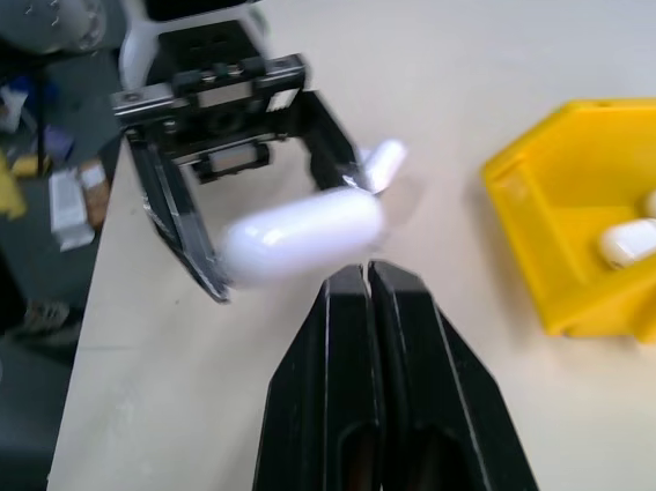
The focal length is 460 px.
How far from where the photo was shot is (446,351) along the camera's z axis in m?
0.07

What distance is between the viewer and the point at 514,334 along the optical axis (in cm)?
24.5

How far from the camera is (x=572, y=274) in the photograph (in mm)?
224

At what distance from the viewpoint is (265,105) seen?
0.19 meters

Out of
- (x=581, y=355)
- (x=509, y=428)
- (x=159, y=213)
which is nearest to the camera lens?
(x=509, y=428)

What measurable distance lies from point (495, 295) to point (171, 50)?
208mm

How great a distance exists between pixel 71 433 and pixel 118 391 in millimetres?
27

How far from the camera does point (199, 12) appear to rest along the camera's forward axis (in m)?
0.19

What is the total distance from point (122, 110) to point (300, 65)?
0.07 m

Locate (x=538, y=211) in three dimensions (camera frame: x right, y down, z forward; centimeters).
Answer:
(11.6, -1.9, 25.0)

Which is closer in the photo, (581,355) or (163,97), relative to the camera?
(163,97)

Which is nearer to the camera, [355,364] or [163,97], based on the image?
[355,364]

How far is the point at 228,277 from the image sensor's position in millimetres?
143

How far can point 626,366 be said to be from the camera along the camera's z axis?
0.23 meters

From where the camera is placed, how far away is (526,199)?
259 millimetres

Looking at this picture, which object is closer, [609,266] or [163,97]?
[163,97]

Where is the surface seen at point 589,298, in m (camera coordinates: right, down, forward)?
(0.124, 0.025, 0.214)

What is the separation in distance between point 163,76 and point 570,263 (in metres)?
0.21

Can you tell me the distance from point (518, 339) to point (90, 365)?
227 mm

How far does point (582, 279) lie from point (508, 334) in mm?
49

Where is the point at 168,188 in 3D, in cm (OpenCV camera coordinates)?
(-5.7, -2.0, 16.3)

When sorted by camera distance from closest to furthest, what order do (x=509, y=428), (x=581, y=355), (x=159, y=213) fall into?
(x=509, y=428), (x=159, y=213), (x=581, y=355)

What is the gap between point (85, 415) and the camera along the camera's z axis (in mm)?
224
